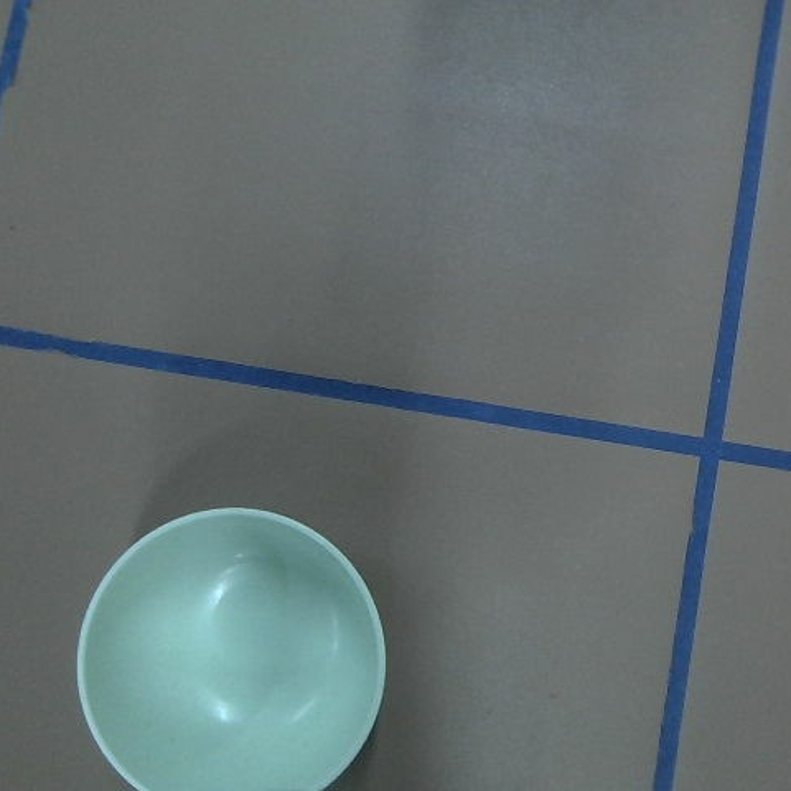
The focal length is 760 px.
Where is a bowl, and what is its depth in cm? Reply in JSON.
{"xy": [231, 651], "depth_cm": 37.9}
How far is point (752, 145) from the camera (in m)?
0.41
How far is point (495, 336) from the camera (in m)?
0.40
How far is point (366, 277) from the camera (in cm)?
39.9
